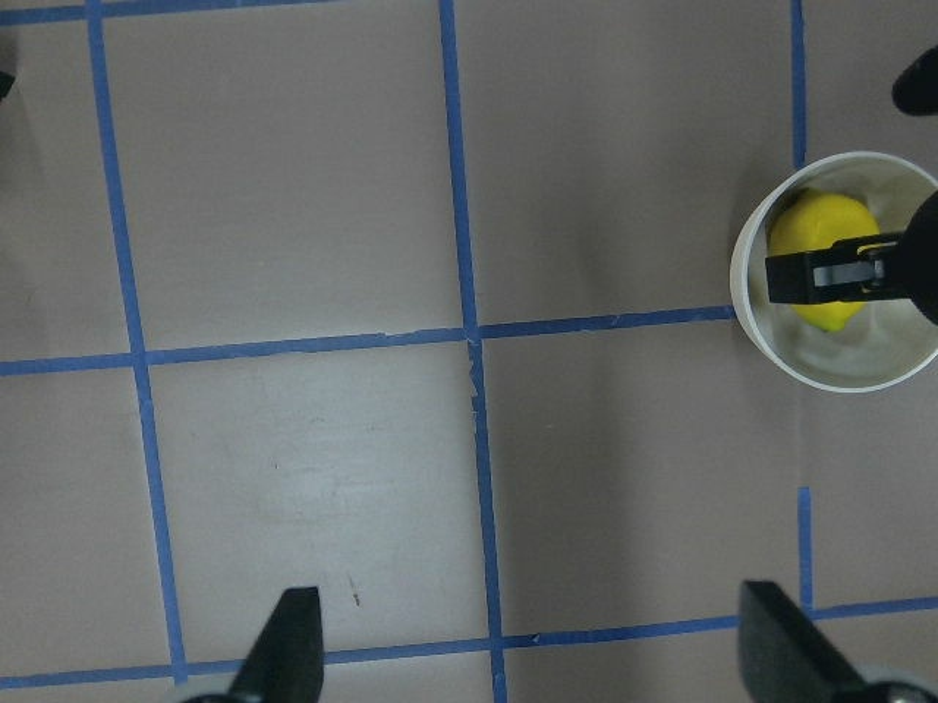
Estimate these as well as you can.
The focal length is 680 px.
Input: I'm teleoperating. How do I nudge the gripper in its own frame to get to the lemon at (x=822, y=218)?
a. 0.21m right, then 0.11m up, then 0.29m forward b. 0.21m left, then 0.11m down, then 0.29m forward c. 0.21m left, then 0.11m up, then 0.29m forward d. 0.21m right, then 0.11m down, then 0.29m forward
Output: a
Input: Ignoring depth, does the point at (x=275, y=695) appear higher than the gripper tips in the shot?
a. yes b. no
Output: b
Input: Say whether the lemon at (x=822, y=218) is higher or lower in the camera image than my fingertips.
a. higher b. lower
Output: a
